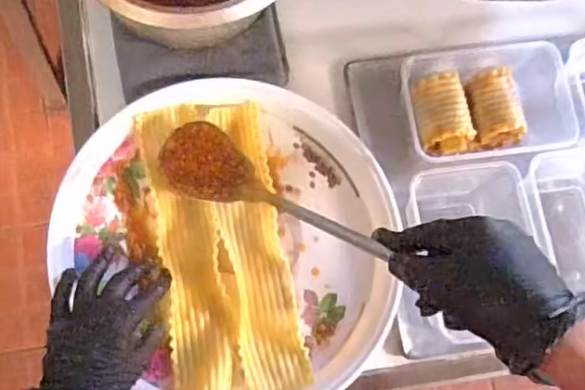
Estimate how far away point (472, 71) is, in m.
0.60
